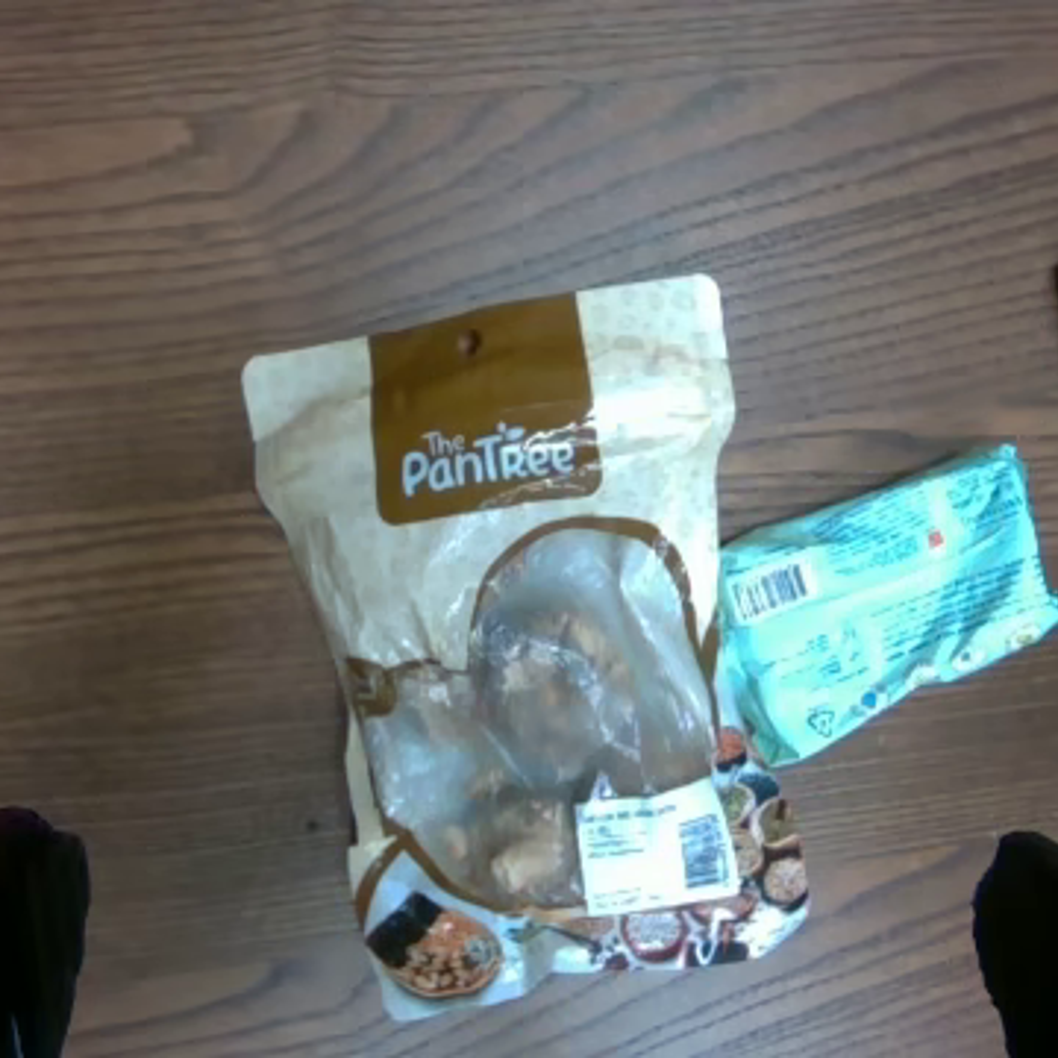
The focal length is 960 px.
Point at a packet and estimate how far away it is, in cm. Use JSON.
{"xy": [486, 442], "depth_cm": 29.0}
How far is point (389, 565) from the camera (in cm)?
29.2
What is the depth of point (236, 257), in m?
0.312
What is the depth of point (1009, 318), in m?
0.342
